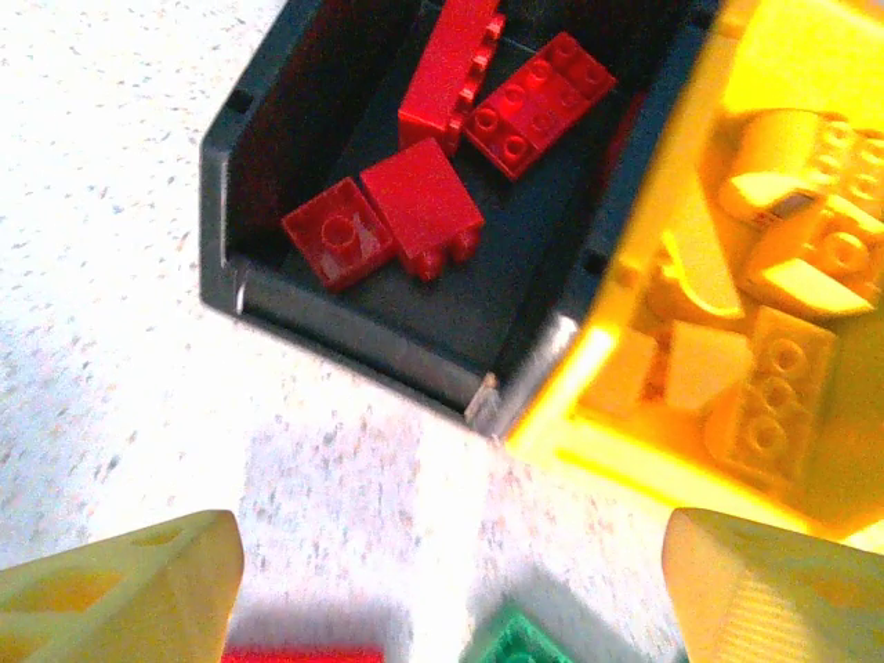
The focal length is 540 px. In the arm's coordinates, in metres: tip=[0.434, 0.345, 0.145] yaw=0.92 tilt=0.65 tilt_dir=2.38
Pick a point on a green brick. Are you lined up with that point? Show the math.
Green brick: at (511, 638)
Spot straight below the gripper: (423, 480)
Error right in the image ≈ 0.031 m
Error up in the image ≈ -0.056 m
Image right, in the arm's axes = (cos(yaw), sin(yaw)) = (cos(0.92), sin(0.92)) = (0.606, 0.796)
Image up, in the arm's axes = (-sin(yaw), cos(yaw)) = (-0.796, 0.606)
Move = error right × image right + error up × image up = 0.031 × (0.606, 0.796) + (-0.056) × (-0.796, 0.606) = (0.063, -0.009) m
New position = tip + move = (0.434, 0.345) + (0.063, -0.009) = (0.497, 0.336) m
Distance to move = √(0.063² + (-0.009)²) = 0.064 m
Lined up (within 0.02 m)? 0.064 ≥ 0.02, so no
